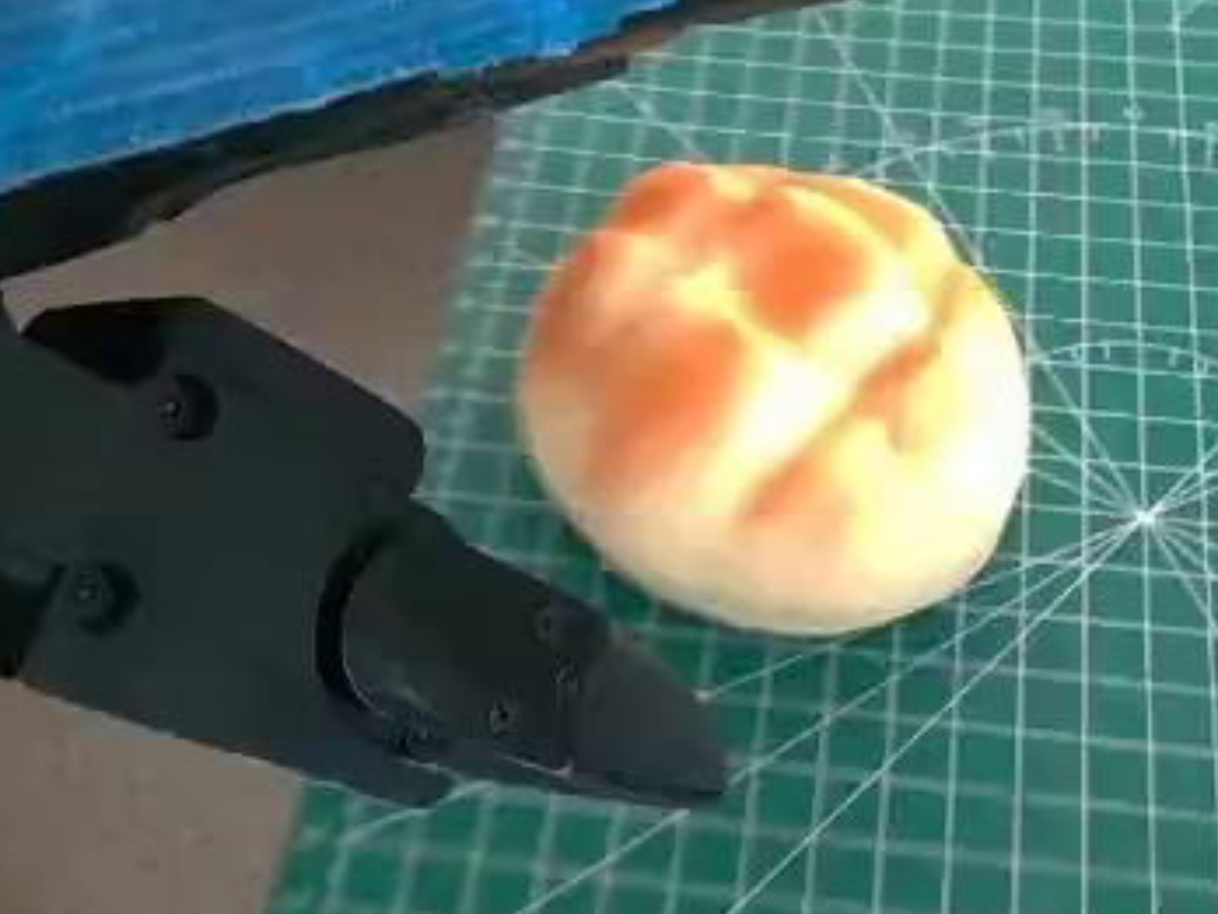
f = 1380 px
Does a 10cm opening suffice to grasp the bun across its width? (Y/N) Answer: Y
Range to the bun? I need it in centimetres. Tell me briefly. Answer: The z-distance from the camera to the bun is 18.0cm.
